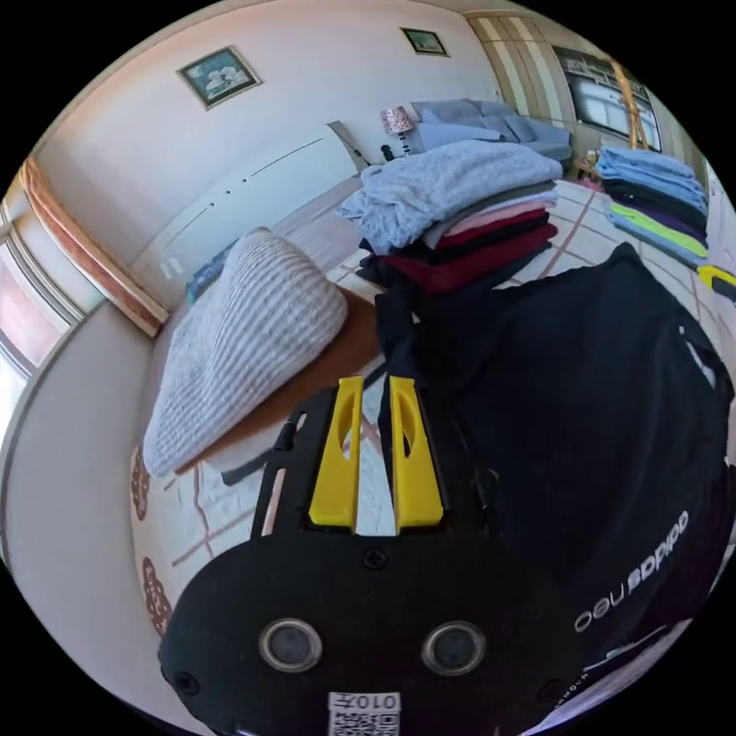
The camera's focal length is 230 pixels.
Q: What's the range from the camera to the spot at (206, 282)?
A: That's 144.5 centimeters.
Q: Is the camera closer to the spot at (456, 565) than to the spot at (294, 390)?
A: yes
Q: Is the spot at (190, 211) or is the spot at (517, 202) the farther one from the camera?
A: The spot at (190, 211) is deeper.
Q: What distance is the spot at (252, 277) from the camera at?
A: I'd say 26.3 centimeters.
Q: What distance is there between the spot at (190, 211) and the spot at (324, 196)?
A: Around 121.6 centimeters.
